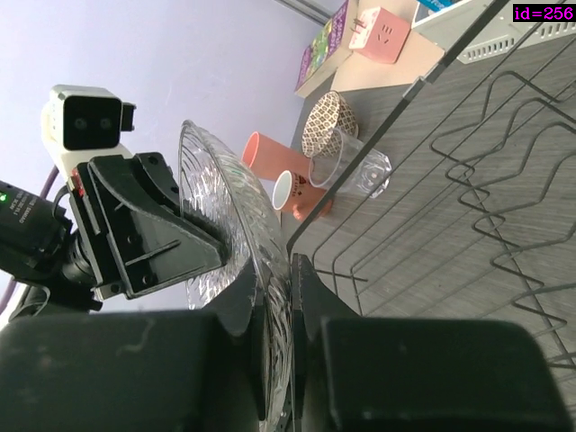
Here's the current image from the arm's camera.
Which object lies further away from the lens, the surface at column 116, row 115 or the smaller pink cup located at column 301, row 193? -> the smaller pink cup located at column 301, row 193
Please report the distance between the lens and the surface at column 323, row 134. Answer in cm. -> 63.9 cm
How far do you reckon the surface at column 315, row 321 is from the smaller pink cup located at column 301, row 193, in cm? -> 49.5 cm
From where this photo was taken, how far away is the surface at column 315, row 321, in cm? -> 7.3 cm
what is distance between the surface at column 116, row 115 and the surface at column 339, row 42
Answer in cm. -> 53.1 cm
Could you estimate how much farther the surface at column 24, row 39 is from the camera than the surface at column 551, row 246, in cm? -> 37.9 cm
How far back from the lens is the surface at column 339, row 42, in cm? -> 67.6 cm
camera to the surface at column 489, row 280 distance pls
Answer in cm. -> 31.5 cm
